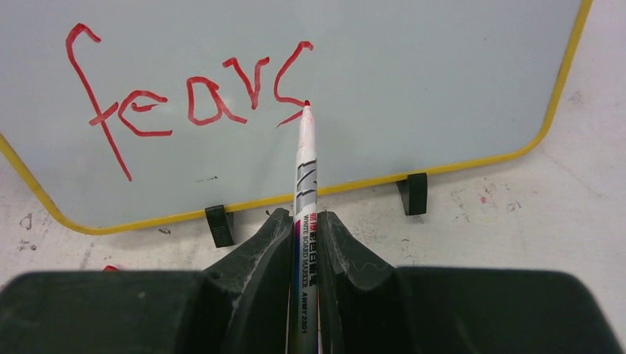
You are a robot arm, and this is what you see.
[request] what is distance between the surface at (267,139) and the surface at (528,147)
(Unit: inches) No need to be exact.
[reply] I get 7 in.
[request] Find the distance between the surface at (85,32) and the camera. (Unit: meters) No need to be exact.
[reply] 0.17 m or so.
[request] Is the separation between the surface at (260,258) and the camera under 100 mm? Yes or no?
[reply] Yes.
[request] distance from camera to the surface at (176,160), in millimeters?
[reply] 211 mm, roughly.
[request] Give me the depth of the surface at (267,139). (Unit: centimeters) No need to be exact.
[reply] It's 21 cm away.
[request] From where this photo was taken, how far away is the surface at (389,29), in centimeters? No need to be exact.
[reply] Approximately 18 cm.
